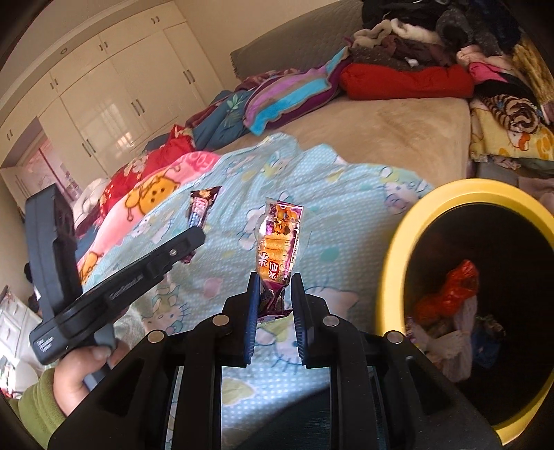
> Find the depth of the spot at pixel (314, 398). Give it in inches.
Around 5.8 in
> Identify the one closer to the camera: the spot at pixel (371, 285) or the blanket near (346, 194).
The spot at pixel (371, 285)
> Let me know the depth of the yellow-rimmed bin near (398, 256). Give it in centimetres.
Around 14.9 cm
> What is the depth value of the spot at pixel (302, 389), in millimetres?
Around 156 mm
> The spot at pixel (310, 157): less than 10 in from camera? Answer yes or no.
No
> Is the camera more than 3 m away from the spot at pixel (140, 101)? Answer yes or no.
No
